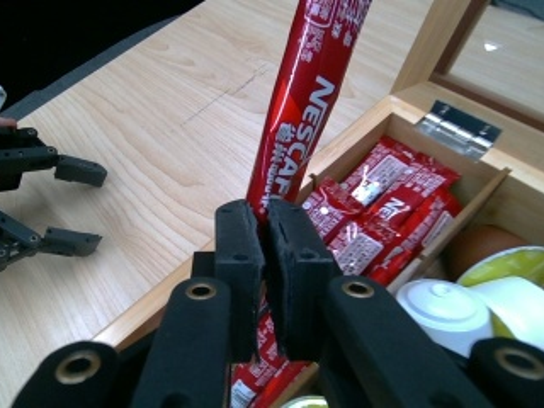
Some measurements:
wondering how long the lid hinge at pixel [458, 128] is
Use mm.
Around 36 millimetres, longest side.
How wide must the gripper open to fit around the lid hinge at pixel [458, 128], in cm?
2.0 centimetres
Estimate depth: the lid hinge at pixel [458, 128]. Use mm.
About 206 millimetres.
